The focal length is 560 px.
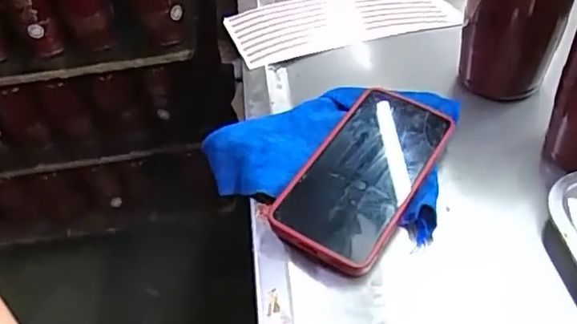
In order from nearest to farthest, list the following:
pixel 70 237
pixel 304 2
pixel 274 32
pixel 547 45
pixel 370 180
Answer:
pixel 370 180, pixel 547 45, pixel 274 32, pixel 304 2, pixel 70 237

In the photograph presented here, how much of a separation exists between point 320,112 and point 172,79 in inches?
23.23

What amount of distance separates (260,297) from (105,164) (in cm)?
83.4

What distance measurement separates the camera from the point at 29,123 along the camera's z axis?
1.06 metres

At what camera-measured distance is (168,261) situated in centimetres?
122.0

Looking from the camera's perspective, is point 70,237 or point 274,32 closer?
point 274,32

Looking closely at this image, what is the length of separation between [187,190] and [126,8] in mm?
403

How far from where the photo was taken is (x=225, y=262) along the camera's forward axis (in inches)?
46.62

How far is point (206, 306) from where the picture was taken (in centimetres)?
116.4

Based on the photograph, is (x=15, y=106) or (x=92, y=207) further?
(x=92, y=207)

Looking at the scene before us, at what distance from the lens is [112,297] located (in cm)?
118.7

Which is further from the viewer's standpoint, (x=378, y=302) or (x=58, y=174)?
(x=58, y=174)

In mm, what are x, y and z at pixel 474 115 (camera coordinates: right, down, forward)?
(166, -42, 499)

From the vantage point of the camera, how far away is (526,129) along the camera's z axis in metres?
0.48

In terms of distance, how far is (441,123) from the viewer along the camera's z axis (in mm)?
458

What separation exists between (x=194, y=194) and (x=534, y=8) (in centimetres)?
83.1

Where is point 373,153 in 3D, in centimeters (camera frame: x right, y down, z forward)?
(6.6, -0.7, 43.7)

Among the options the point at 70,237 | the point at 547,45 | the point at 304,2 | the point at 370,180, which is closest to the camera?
the point at 370,180

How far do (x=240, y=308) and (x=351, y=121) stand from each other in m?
0.78

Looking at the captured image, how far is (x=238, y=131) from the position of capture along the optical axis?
0.46 meters

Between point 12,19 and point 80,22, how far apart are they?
10.9 cm

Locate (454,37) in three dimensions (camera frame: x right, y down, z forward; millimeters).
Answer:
(184, -138, 615)

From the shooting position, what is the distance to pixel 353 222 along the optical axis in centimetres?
39.2
